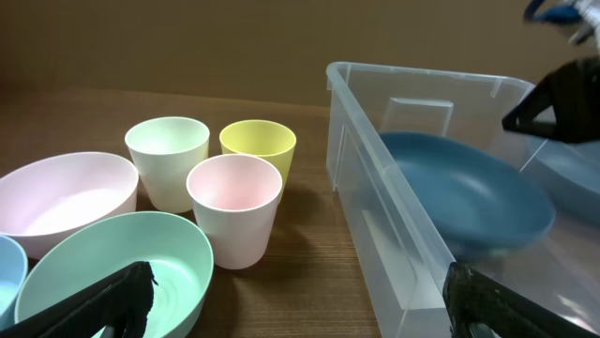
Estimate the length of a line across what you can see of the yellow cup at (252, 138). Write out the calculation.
Real size: about 7.8 cm
Edge pixels: (228, 125), (291, 160)
Size in pixels = sqrt((291 - 228)^2 + (160 - 125)^2) = 72 px
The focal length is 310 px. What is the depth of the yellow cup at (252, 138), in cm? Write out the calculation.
Distance = focal length * real size / size in pixels = 310 * 7.8 / 72 = 33.6 cm
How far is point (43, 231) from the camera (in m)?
0.286
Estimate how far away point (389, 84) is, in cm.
39.2
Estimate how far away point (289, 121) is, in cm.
53.5
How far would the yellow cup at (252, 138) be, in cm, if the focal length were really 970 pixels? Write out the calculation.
Distance = focal length * real size / size in pixels = 970 * 7.8 / 72 = 105.1 cm
